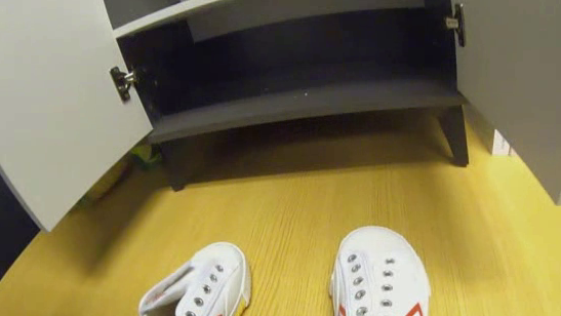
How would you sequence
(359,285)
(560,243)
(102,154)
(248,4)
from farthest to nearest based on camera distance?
(248,4) > (102,154) > (560,243) > (359,285)

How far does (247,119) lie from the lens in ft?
1.513

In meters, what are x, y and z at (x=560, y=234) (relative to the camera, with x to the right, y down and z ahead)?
(0.338, 0.088, 0.281)

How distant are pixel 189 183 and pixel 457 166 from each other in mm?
458

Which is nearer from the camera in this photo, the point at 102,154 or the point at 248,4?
the point at 102,154

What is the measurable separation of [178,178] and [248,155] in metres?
0.141

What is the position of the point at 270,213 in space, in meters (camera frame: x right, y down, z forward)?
(-0.015, 0.087, 0.450)

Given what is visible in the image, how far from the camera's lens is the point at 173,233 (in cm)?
46.0

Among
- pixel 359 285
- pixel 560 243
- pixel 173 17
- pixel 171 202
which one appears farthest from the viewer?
pixel 171 202

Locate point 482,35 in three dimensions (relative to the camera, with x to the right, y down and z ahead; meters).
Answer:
(0.199, -0.154, 0.273)

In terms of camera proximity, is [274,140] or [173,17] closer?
[173,17]

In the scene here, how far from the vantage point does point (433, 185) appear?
0.425 meters

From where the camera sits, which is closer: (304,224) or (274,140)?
(304,224)

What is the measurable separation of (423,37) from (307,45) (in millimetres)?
240

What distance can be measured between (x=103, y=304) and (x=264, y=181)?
32.7 centimetres

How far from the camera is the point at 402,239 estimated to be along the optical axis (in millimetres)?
290

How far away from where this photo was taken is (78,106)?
1.165 feet

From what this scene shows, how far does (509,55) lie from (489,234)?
231mm

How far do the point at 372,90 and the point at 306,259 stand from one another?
28.1 cm

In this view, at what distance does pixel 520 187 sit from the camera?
1.232ft

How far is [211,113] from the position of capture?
51.4cm

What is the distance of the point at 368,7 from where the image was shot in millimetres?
588

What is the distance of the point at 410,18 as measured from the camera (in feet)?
1.910
